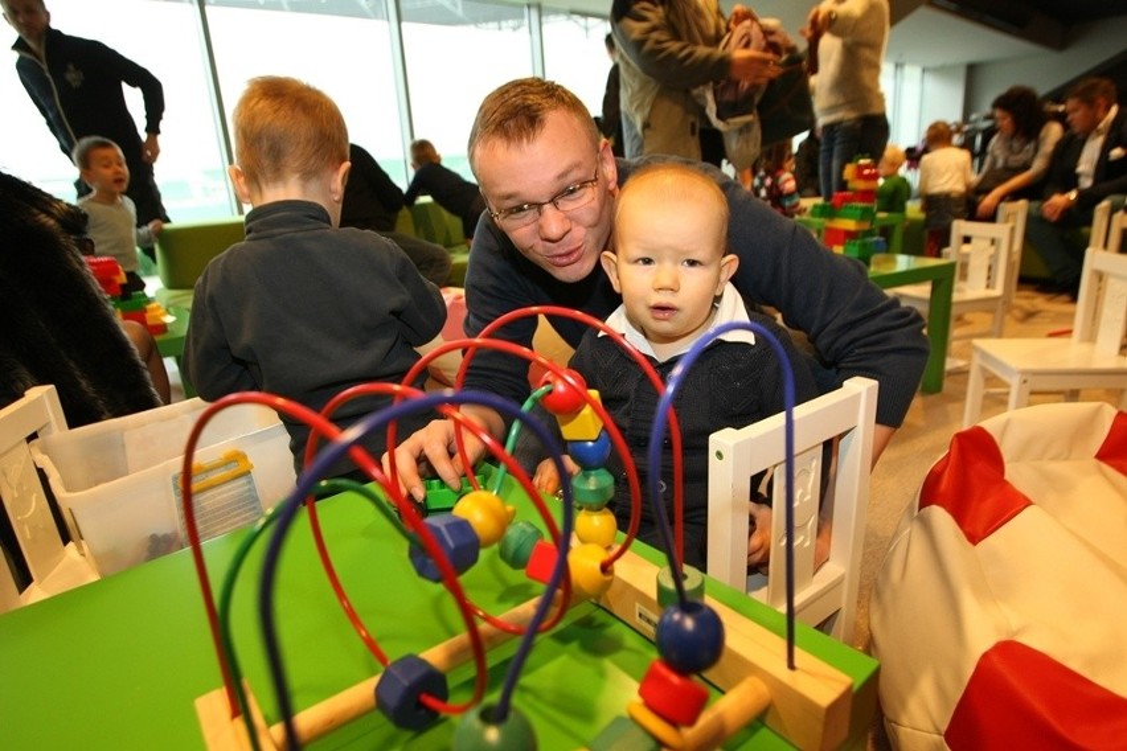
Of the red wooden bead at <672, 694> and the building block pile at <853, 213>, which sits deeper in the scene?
the building block pile
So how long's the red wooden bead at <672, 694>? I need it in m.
0.035 m
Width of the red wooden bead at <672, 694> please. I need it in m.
0.025 m
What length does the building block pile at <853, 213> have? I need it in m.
0.227 m
